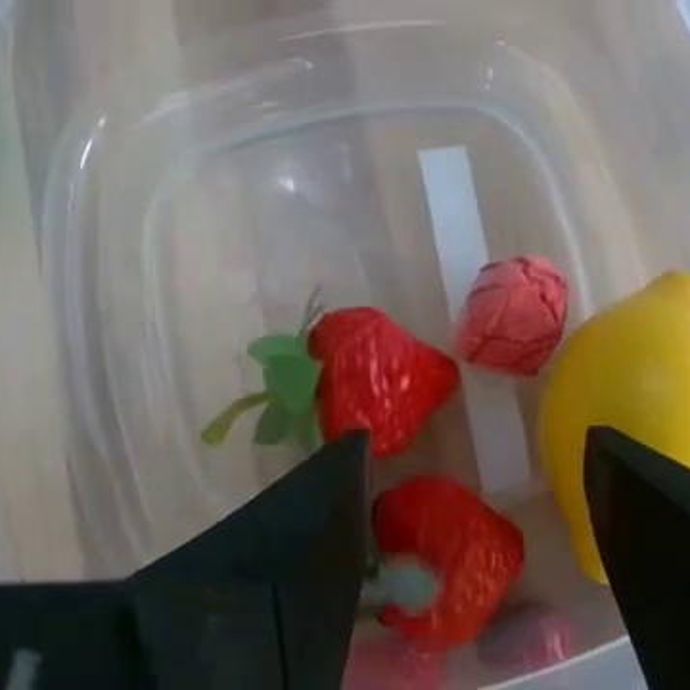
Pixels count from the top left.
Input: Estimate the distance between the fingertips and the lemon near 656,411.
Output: 3.1 cm.
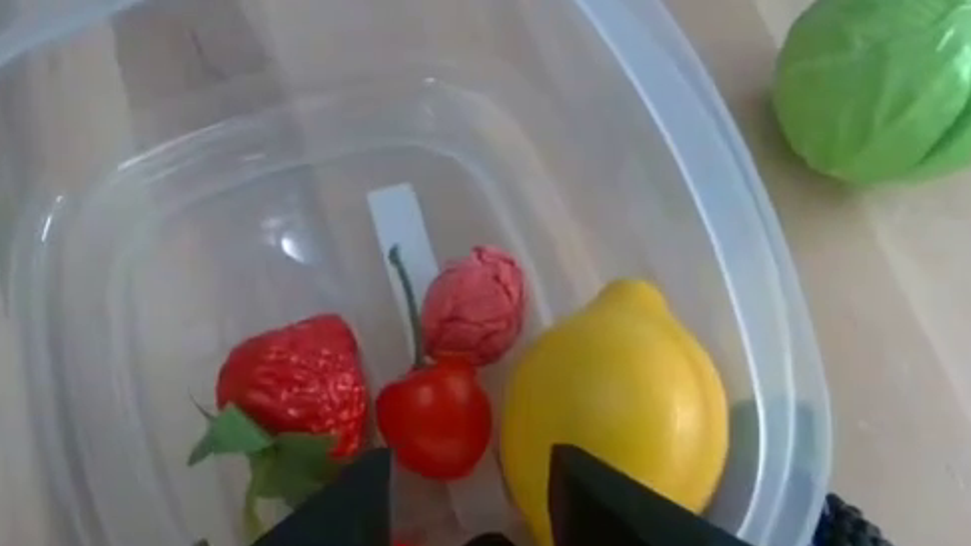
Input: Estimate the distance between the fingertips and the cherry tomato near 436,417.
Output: 2.0 cm.
